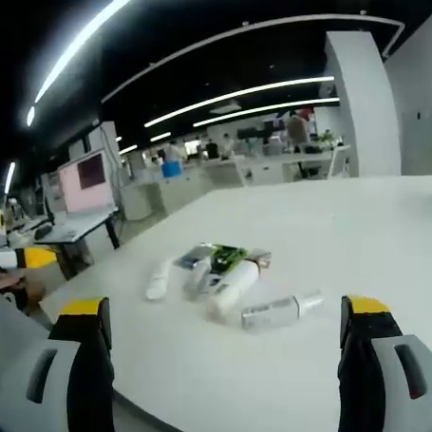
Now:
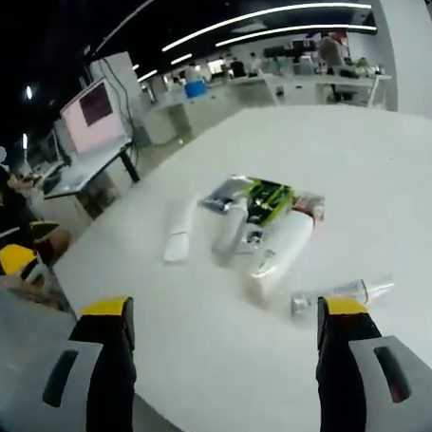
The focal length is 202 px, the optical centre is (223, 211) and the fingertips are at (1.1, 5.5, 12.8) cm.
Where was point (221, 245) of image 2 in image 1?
[191, 285]
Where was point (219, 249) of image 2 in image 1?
[189, 287]
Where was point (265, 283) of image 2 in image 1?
[222, 305]
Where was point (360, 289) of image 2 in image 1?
[292, 303]
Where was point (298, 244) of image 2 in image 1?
[246, 280]
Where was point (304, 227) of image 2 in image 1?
[250, 270]
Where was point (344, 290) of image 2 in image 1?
[279, 303]
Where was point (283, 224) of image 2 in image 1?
[235, 269]
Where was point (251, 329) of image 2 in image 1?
[213, 337]
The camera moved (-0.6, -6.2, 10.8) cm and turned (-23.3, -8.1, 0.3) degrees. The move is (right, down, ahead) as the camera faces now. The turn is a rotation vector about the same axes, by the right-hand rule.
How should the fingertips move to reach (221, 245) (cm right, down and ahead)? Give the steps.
In image 1: (191, 285)
Lens distortion: too large to triangulate
Depth by eye ≈ 27.8 cm
Right of the camera = (x − centre x) × depth / focal length = (221 − 223) × 27.8 / 202 = -0.3 cm
Down from the camera = (y − centre y) × depth / focal length = (245 − 211) × 27.8 / 202 = 4.7 cm
Offset = (right, down, depth) − fingertips = (-0.3, 4.7, 27.8) − (1.1, 5.5, 12.8) = (-1.4, -0.8, 15.0) cm
Between the fingers? no
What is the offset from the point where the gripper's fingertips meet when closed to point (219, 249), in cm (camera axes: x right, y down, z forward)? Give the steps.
In image 1: (189, 287)
Lens distortion: too large to triangulate
Depth by eye ≈ 27.6 cm
Right of the camera = (x − centre x) × depth / focal length = (219 − 223) × 27.6 / 202 = -0.5 cm
Down from the camera = (y − centre y) × depth / focal length = (249 − 211) × 27.6 / 202 = 5.2 cm
Offset = (right, down, depth) − fingertips = (-0.5, 5.2, 27.6) − (1.1, 5.5, 12.8) = (-1.6, -0.3, 14.8) cm
Between the fingers? no
